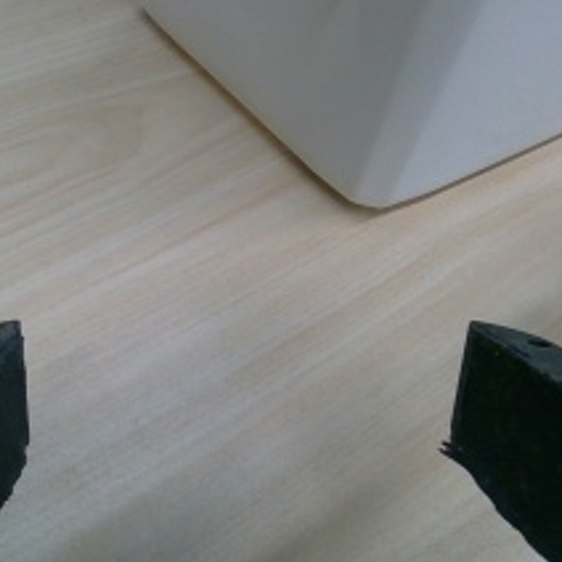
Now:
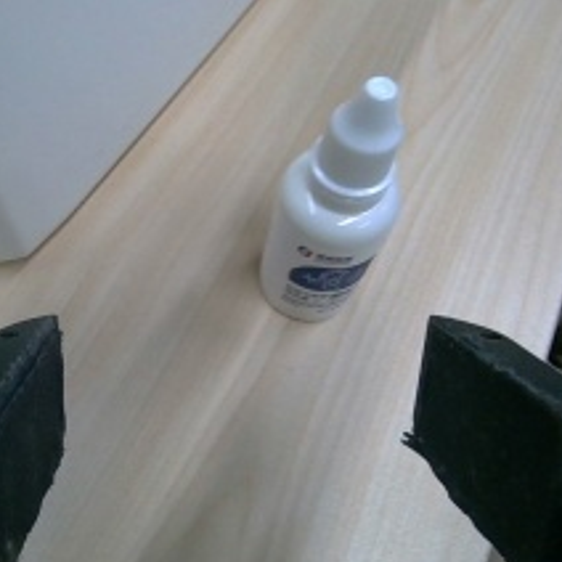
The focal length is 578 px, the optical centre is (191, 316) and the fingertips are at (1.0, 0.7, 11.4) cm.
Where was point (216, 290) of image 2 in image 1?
out of view
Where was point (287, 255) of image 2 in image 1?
out of view
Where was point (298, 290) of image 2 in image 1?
out of view
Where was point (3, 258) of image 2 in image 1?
[362, 201]
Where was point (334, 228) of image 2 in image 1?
out of view
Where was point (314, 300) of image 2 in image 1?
out of view
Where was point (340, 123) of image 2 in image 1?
out of view
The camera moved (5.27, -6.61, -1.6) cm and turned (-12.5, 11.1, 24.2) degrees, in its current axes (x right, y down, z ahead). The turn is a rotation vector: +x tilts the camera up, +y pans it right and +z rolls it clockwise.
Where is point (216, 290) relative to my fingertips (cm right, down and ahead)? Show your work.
Match in image 1: out of view, so can't triangulate
Depth ≈ 19.1 cm
Right of the camera = (x − centre x) × depth / focal length = (216 − 191) × 19.1 / 578 = 0.8 cm
Down from the camera = (y − centre y) × depth / focal length = (290 − 316) × 19.1 / 578 = -0.9 cm
From the fingertips = (right, down, depth) − fingertips = (0.8, -0.9, 19.1) − (1.0, 0.7, 11.4) = (-0.2, -1.6, 7.7) cm
Between the fingers? no
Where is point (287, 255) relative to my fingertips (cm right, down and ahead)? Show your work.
Match in image 1: out of view, so can't triangulate
Depth ≈ 15.8 cm
Right of the camera = (x − centre x) × depth / focal length = (287 − 191) × 15.8 / 578 = 2.6 cm
Down from the camera = (y − centre y) × depth / focal length = (255 − 316) × 15.8 / 578 = -1.7 cm
From the fingertips = (right, down, depth) − fingertips = (2.6, -1.7, 15.8) − (1.0, 0.7, 11.4) = (1.6, -2.4, 4.4) cm
Between the fingers? no
